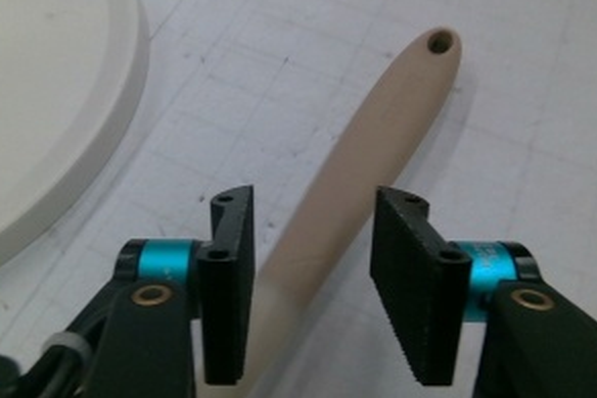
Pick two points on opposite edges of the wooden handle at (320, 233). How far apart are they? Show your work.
Real span ≈ 1.9 cm
Endpoints: (293, 216), (345, 249)
Span in the image = sqrt((345 - 293)^2 + (249 - 216)^2) = 62 px
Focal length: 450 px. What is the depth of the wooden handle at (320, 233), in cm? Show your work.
Distance = focal length * real span / span in the image = 450 * 1.9 / 62 = 13.8 cm
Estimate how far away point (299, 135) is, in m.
0.160
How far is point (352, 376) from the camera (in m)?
0.123
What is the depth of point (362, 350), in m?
0.126
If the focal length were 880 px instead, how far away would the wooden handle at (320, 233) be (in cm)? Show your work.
Distance = focal length * real span / span in the image = 880 * 1.9 / 62 = 27.0 cm
